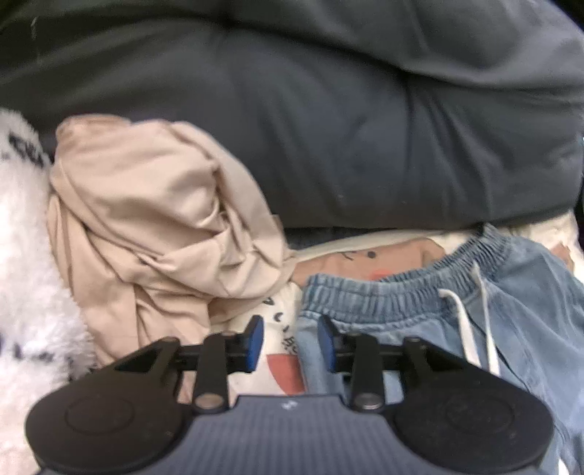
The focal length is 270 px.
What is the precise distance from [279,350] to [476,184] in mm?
287

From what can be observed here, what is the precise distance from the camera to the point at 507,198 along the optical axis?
9.99 inches

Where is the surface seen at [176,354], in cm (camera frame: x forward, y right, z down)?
(8.8, -4.2, 3.5)

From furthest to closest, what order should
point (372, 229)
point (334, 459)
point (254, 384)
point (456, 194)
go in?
1. point (372, 229)
2. point (456, 194)
3. point (254, 384)
4. point (334, 459)

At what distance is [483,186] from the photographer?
25.3 centimetres

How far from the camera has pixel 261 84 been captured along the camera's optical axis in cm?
20.5

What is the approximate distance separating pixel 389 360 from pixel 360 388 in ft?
0.10

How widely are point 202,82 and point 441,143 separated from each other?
0.25 metres

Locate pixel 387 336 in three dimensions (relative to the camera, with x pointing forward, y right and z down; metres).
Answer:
(0.234, 0.090, 0.071)

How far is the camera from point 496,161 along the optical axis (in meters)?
0.23

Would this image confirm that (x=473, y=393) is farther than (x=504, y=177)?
No

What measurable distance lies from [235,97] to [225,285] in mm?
168

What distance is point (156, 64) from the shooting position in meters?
0.17

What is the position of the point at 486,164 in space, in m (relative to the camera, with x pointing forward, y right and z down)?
(0.237, 0.227, -0.110)

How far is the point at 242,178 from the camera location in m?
0.21

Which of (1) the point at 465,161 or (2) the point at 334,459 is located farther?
(1) the point at 465,161

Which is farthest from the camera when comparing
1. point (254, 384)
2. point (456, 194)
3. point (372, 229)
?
point (372, 229)

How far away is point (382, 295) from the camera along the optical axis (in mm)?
250

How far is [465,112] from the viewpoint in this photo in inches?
8.28

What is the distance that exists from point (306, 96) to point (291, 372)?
0.814 feet

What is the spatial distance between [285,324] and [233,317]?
2.01 inches

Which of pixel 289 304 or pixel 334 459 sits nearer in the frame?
pixel 334 459

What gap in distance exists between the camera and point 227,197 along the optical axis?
0.20 m
